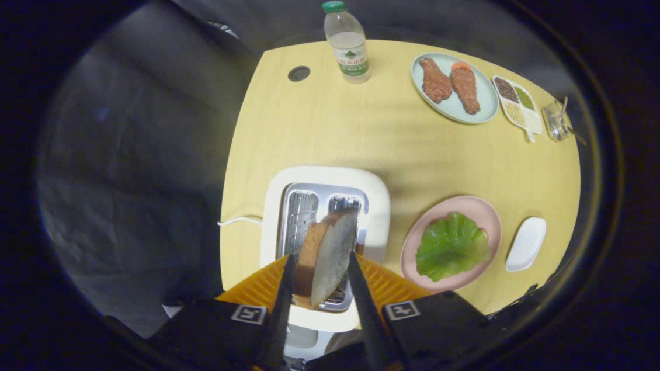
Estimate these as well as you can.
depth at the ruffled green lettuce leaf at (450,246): 0.262 meters
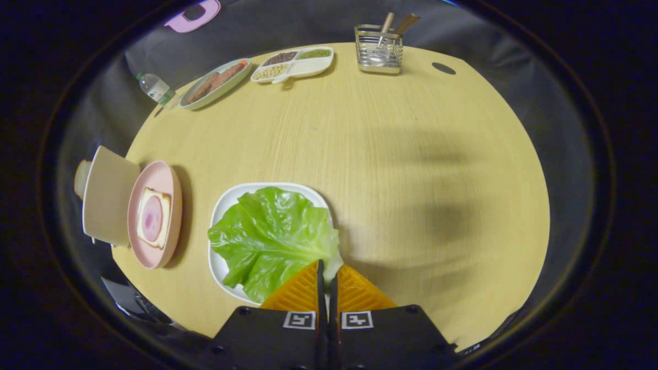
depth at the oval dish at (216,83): 0.299 meters
